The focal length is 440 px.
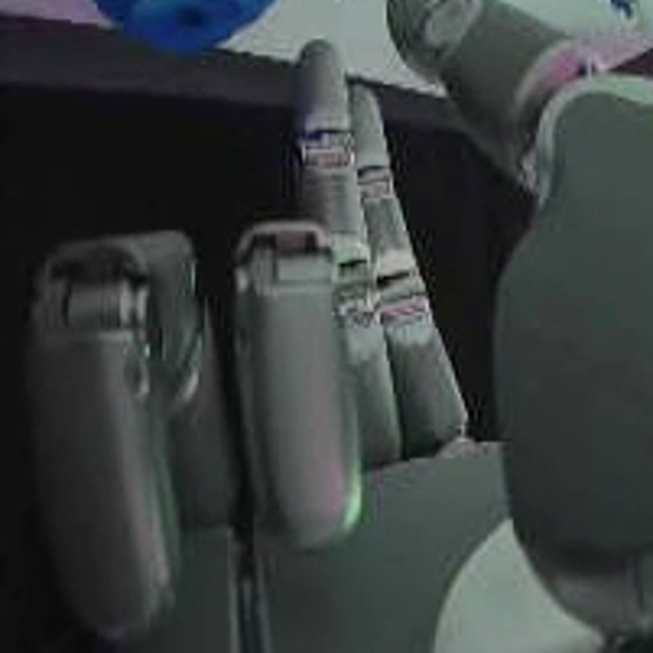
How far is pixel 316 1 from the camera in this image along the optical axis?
161mm

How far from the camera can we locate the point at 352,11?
6.75 inches

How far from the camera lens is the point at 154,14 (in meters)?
0.116

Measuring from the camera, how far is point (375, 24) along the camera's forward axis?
18.3 cm

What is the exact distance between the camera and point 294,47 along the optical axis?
0.193 m

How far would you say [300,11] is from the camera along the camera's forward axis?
0.167 metres

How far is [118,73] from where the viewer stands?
19.3 centimetres

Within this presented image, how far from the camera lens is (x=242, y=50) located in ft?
0.618
